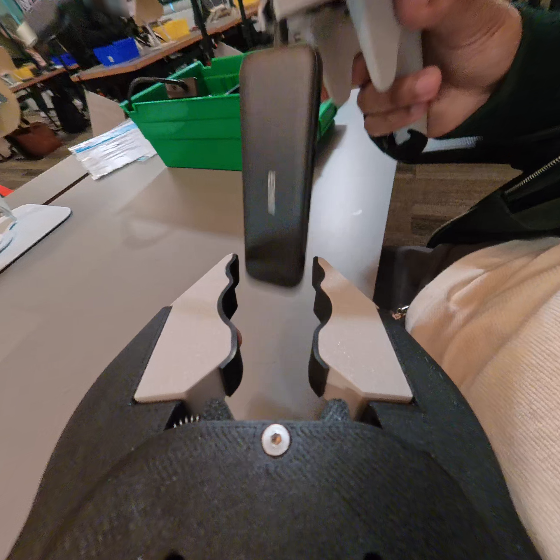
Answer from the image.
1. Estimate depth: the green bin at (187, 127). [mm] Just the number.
340
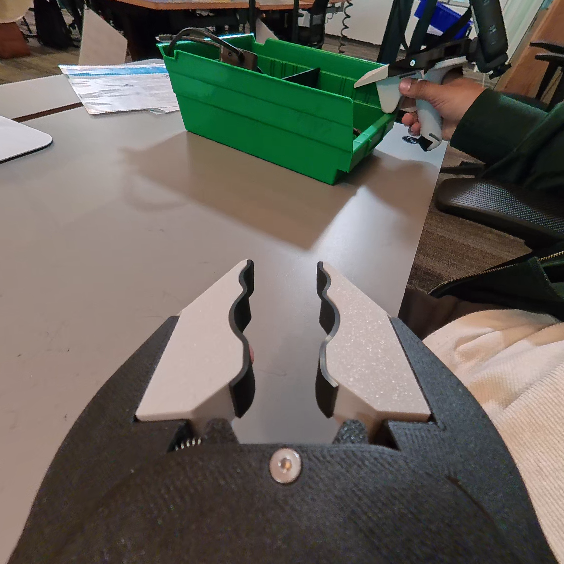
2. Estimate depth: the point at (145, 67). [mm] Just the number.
639
